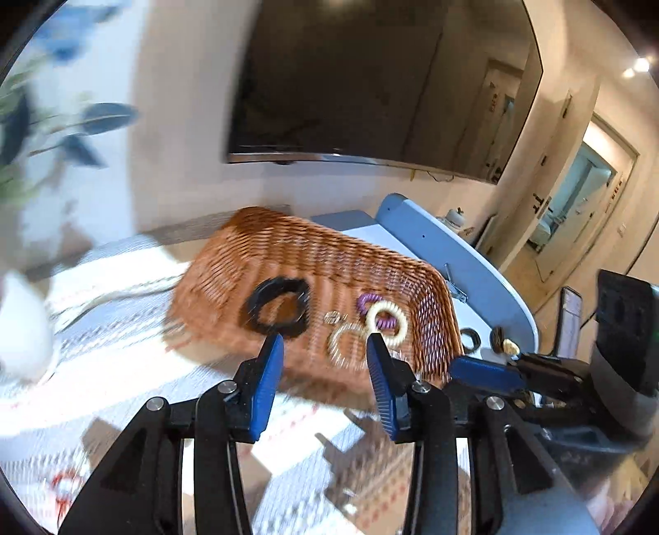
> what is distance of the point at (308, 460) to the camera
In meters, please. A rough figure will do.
0.18m.
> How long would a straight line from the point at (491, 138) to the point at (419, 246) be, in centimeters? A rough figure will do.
38cm.
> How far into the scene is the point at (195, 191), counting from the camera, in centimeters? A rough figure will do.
29cm.
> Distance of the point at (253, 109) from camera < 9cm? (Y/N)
N.
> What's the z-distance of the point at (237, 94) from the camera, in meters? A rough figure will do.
0.15m.
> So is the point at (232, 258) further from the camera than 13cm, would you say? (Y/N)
Y.
